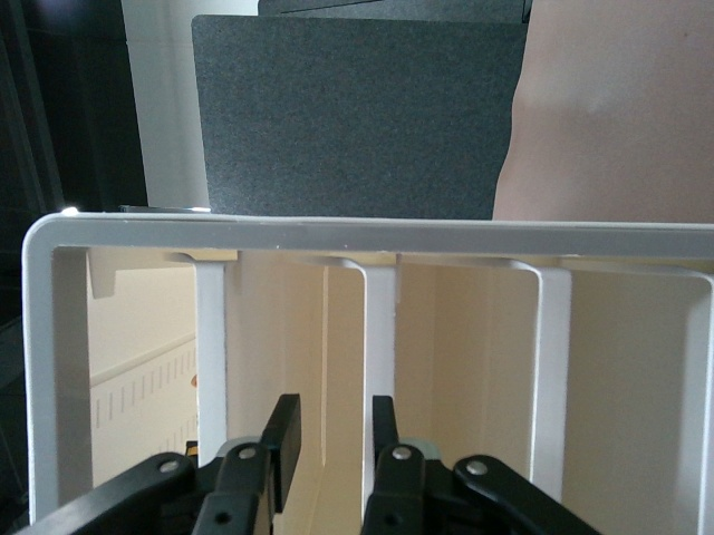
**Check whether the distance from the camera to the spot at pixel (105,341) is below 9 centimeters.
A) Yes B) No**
B

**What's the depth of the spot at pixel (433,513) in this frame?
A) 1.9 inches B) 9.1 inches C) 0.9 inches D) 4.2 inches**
D

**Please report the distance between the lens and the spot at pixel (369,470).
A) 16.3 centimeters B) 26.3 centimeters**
A

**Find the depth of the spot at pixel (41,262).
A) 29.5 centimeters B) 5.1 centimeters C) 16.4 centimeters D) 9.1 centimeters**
C

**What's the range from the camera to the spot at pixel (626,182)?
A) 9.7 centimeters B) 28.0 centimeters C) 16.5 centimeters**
B

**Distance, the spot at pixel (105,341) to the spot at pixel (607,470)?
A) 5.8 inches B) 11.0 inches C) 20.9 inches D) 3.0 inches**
B

